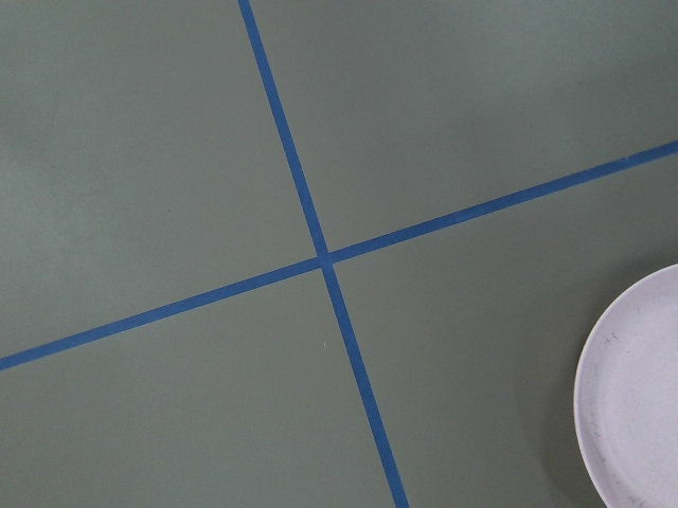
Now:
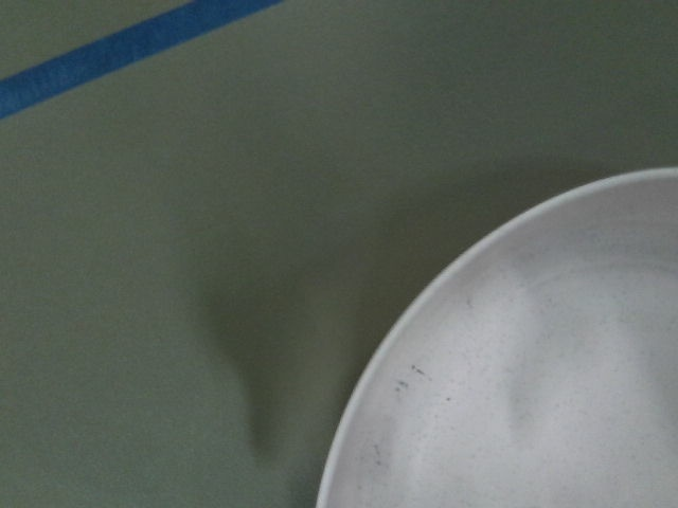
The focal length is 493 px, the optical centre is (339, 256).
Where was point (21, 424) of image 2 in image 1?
[447, 335]
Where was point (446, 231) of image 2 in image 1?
[626, 281]
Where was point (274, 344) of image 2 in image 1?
[549, 319]
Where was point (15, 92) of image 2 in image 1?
[463, 214]
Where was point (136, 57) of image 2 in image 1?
[506, 206]
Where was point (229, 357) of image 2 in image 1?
[530, 321]
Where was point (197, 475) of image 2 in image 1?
[513, 370]
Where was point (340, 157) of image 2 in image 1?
[581, 247]
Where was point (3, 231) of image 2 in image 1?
[452, 261]
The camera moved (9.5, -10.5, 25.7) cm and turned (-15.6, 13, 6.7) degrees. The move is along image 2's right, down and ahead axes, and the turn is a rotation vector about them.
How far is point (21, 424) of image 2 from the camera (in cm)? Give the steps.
Match in image 1: (447, 335)
Lens distortion: small
With the camera's turn undone = (447, 335) rotated by (15.6, -13, -6.7) degrees = (333, 193)
Parallax in x = 333 - 21 = 312 px
Pixels from centre = 333 - 339 = -6 px
Depth = (focal length * move right - pixels from centre * move ahead) / parallax = (493 * 9.5 - (-6) * 25.7) / 312 = (4683.5 - (-154.2)) / 312 = 4837.7 / 312 = 15.5 cm
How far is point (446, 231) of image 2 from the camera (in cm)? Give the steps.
Match in image 1: (626, 281)
Lens distortion: small
With the camera's turn undone = (626, 281) rotated by (15.6, -13, -6.7) degrees = (491, 123)
Parallax in y = 123 - 231 = -108 px
Pixels from centre = 123 - 256 = -133 px
Depth = (focal length * move down - pixels from centre * move ahead) / parallax = (493 * (-10.5) - (-133) * 25.7) / (-108) = (-5176.5 - (-3418.1)) / (-108) = -1758.4 / (-108) = 16.3 cm
